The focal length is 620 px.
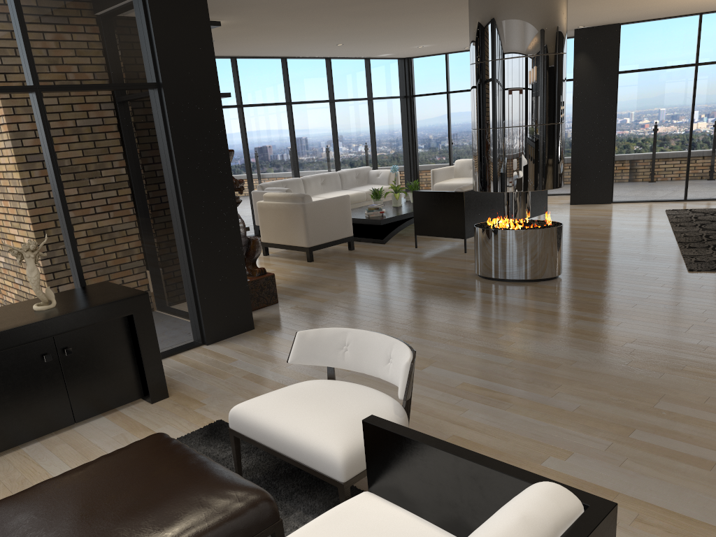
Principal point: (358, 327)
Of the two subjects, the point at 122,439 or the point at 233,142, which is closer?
the point at 122,439

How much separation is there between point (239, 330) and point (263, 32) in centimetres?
401

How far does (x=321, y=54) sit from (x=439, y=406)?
8.23m

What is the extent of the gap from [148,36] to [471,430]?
11.6 ft

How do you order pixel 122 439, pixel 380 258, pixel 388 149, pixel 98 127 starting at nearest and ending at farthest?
pixel 122 439 < pixel 98 127 < pixel 380 258 < pixel 388 149

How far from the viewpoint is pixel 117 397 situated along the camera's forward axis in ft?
13.1

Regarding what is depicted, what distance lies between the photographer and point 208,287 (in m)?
5.04

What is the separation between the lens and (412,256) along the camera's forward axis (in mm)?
7693

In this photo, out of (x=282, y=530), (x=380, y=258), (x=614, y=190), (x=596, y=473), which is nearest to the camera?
(x=282, y=530)

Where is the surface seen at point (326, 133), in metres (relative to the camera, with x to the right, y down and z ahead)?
(-0.56, -3.43, 10.94)

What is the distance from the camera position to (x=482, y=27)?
5.60m

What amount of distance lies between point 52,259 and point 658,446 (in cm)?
393

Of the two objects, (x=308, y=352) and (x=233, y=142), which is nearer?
(x=308, y=352)

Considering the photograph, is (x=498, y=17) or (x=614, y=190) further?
(x=614, y=190)

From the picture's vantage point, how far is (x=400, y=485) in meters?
1.95

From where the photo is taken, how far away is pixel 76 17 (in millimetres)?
4094

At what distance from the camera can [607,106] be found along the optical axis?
9.83 metres

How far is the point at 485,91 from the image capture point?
5752mm

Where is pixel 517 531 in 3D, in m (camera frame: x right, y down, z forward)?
(0.34, 0.44, 1.33)

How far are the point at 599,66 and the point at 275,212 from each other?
576cm

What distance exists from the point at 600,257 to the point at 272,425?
528 centimetres

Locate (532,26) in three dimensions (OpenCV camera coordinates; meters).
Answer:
(1.52, -2.62, 5.38)

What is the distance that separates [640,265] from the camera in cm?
640
